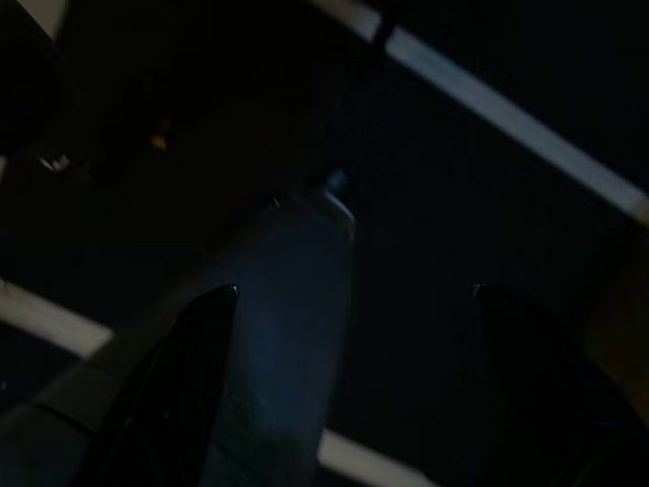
Question: Tell me how much more distant the surface at x=72, y=157 is than the surface at x=265, y=456. Give it in mm.
Answer: 437

Question: Give me the range from the camera to the surface at x=459, y=155. Give it in mm.
Answer: 543

Question: Find the distance between the surface at x=374, y=86 and the camera. Give it in mm.
Answer: 520

Question: what is distance of the surface at x=336, y=157 to the camera
Give it in mm.
Answer: 547

